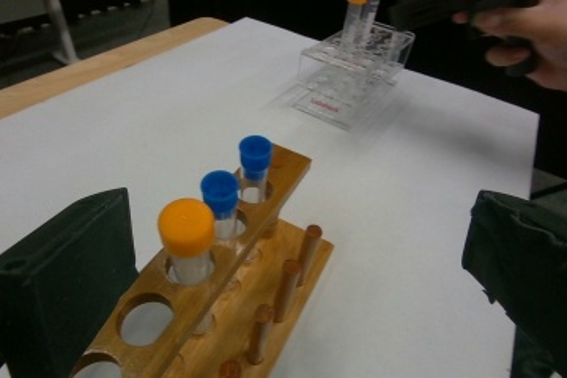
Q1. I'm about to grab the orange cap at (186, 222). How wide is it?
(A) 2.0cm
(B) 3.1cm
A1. A

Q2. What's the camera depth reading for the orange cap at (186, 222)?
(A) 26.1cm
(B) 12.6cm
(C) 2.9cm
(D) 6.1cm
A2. B

